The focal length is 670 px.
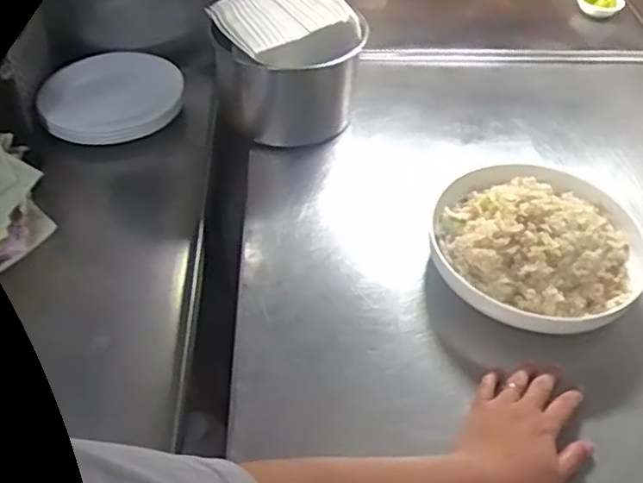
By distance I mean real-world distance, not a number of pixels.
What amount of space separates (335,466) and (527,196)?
39.9 centimetres

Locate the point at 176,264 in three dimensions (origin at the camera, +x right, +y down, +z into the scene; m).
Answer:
(-0.163, 0.026, 0.747)

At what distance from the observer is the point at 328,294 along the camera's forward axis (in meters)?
0.687

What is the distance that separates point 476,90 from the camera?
98.8 cm

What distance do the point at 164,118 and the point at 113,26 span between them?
24.0cm

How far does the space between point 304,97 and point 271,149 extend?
8.8cm

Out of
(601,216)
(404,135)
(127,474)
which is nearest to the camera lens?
(127,474)

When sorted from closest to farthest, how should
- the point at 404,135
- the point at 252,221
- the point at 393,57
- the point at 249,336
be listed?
the point at 249,336
the point at 252,221
the point at 404,135
the point at 393,57

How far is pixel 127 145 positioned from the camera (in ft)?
2.867

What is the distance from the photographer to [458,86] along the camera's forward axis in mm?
986

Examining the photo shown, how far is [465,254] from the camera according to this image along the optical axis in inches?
26.43

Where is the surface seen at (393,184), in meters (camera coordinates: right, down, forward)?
(0.107, -0.085, 0.987)

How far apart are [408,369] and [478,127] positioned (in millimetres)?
386

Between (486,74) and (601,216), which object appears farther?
(486,74)

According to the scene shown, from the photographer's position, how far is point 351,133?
91.0cm

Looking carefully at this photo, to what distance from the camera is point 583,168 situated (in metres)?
0.858

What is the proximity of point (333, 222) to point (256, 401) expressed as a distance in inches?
20.20

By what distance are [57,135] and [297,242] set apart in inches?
14.48

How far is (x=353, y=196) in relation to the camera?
1.029 meters

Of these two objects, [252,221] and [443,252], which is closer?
[443,252]

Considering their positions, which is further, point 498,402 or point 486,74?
point 486,74

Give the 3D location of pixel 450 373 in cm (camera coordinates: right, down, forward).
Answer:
(12.1, 12.3, 62.4)

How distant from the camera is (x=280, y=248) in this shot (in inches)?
29.01
